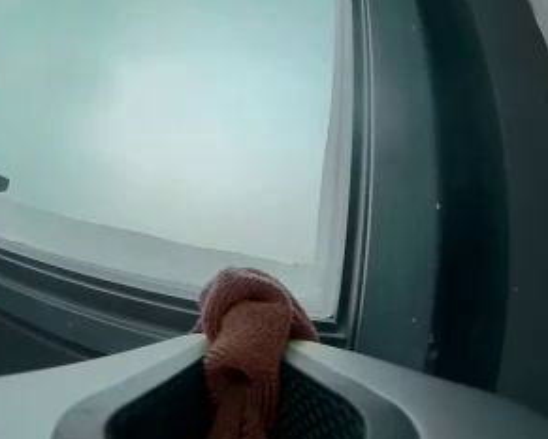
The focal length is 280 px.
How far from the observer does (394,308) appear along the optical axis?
108 mm

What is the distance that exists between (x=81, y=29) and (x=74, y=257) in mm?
274

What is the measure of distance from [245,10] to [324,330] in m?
0.292

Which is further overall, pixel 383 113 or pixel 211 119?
pixel 211 119

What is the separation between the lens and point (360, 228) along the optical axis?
0.453ft

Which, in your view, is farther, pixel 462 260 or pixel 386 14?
pixel 386 14

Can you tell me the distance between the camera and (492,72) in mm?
98

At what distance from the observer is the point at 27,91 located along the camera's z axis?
0.245 metres

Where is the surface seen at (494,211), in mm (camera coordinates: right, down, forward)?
(87, -2, 99)

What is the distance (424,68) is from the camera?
0.129 m

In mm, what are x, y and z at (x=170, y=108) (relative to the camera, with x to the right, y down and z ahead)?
(-91, -98, 230)

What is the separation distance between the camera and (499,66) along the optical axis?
0.097 meters

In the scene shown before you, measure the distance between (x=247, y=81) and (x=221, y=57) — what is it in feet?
0.131

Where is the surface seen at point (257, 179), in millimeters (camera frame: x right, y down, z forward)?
(-13, -30, 217)

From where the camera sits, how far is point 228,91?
0.757ft

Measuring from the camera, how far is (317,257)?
0.202 m

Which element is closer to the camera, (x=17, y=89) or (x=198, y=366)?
(x=198, y=366)

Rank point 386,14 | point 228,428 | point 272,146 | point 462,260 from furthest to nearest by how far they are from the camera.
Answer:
point 272,146
point 386,14
point 462,260
point 228,428

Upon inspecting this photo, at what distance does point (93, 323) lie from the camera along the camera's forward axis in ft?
0.380

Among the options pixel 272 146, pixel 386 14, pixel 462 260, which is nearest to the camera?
pixel 462 260

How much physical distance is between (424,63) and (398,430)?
0.157m

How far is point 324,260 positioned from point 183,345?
0.126m

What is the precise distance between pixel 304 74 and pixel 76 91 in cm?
23.3
